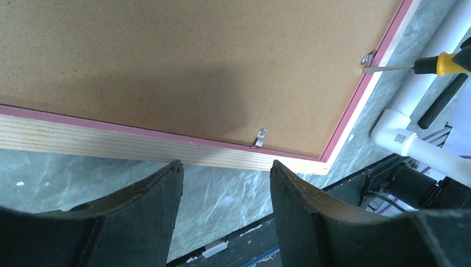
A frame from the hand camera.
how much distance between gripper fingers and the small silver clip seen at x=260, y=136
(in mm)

57

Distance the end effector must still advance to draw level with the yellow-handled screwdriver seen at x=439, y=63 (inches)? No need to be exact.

3

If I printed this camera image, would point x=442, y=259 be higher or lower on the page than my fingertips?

Lower.

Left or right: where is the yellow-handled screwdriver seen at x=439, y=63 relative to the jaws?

right

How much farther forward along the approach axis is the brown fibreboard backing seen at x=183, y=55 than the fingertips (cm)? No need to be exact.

4

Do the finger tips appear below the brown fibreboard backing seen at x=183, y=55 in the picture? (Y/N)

Y.

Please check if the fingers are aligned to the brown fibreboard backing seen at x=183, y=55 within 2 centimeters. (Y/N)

N.

